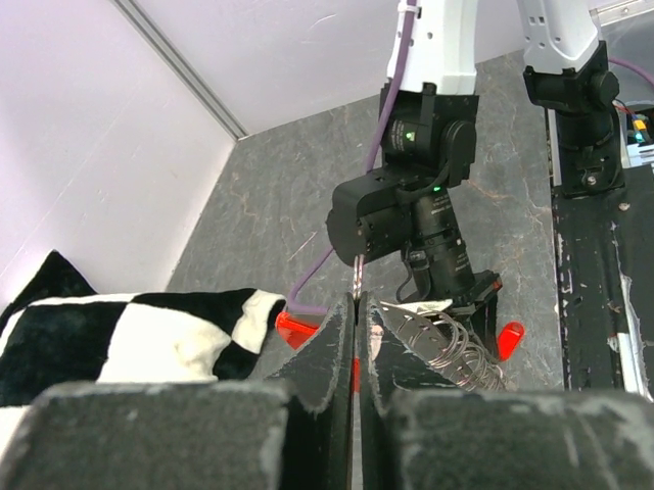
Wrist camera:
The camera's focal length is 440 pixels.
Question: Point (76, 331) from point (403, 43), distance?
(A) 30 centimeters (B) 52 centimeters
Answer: (B)

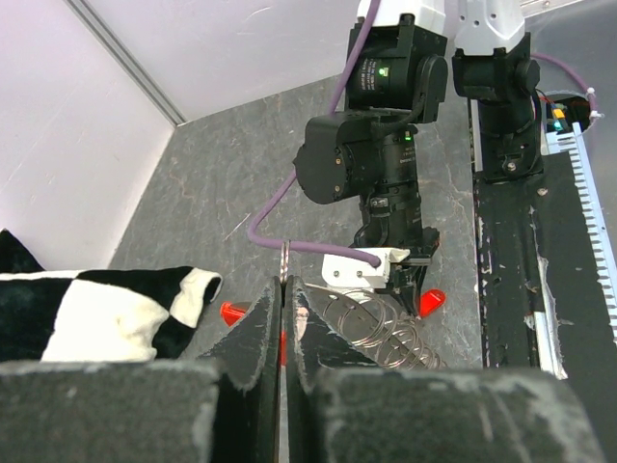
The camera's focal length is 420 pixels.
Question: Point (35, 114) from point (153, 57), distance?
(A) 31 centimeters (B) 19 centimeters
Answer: (A)

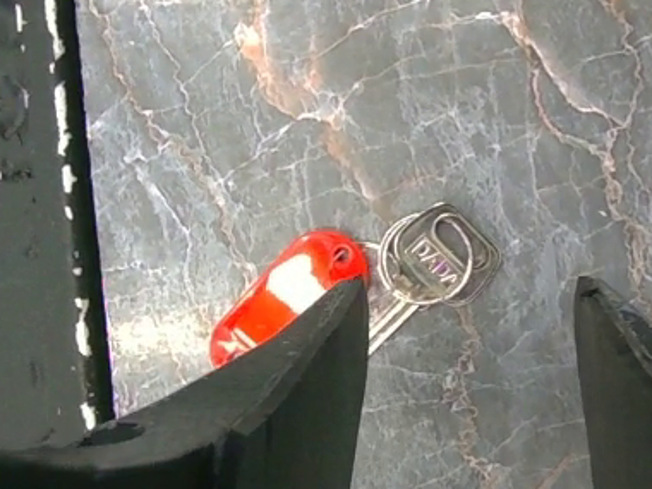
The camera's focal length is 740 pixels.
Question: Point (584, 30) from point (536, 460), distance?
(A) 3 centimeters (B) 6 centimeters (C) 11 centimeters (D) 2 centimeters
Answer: (C)

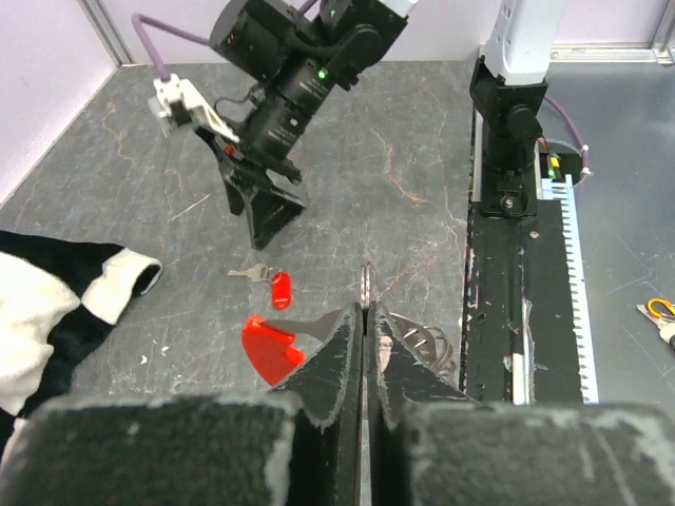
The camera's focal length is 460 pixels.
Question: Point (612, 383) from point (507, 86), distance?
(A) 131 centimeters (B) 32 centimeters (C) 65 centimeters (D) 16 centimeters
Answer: (B)

